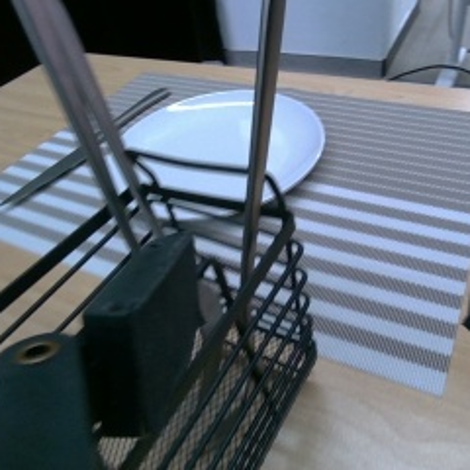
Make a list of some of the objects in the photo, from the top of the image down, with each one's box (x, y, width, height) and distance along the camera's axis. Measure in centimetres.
- metal utensil: [14, 0, 147, 251], 15.3 cm
- metal utensil: [0, 88, 170, 118], 42.3 cm
- white plate: [123, 90, 202, 112], 44.3 cm

